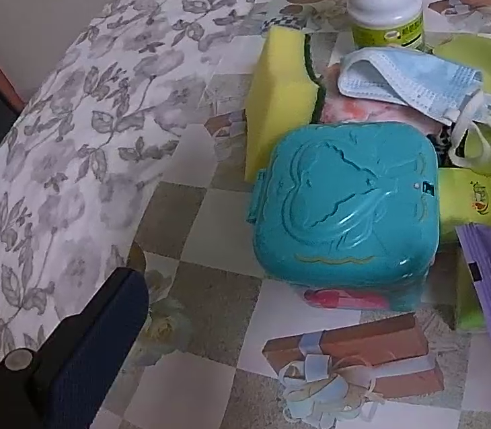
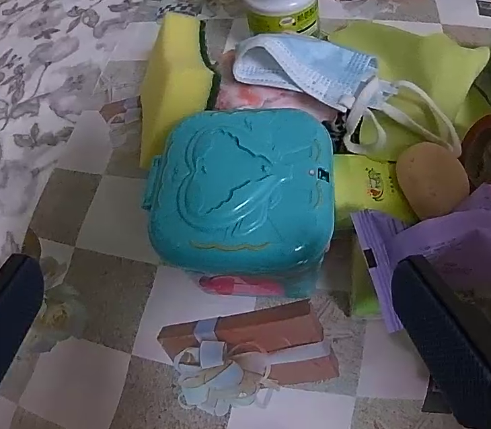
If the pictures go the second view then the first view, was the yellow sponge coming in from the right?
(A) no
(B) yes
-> A
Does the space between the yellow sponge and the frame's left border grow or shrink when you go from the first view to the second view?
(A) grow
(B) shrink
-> B
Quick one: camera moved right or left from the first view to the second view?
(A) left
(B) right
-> B
